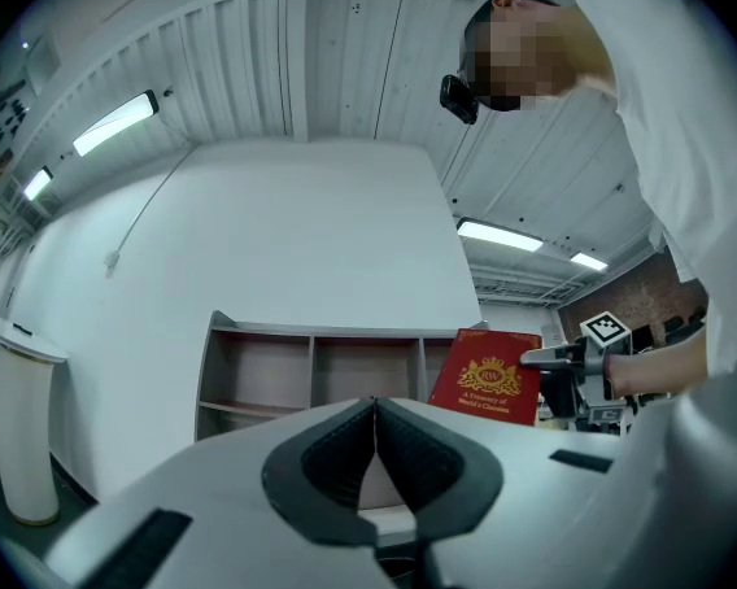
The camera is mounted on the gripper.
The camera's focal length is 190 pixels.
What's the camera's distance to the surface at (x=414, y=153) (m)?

around 1.3 m

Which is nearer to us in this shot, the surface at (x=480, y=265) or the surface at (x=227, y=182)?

the surface at (x=227, y=182)

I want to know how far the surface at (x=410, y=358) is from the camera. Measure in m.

around 0.6 m

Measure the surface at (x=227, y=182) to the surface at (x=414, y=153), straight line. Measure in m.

around 1.4 m

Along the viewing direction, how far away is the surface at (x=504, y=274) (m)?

around 2.8 m

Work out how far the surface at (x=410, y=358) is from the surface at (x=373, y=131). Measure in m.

around 1.7 m

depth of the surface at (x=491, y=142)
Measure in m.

around 1.3 m

